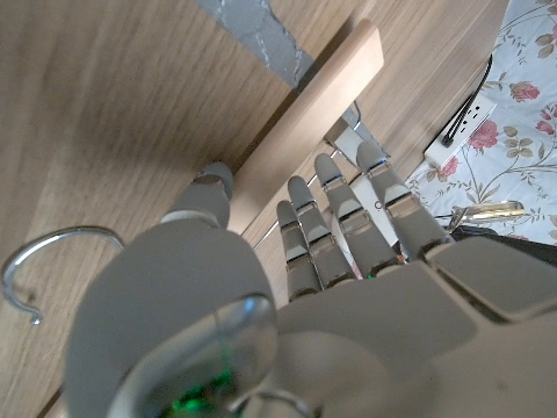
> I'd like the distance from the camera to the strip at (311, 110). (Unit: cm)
around 14.8 cm
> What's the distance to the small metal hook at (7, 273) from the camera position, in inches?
around 4.6 in
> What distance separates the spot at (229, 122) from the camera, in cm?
around 13.7 cm
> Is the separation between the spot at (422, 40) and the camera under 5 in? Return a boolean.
false
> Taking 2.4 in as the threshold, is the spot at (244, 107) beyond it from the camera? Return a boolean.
true
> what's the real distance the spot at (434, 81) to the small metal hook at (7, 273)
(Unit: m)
around 0.385 m
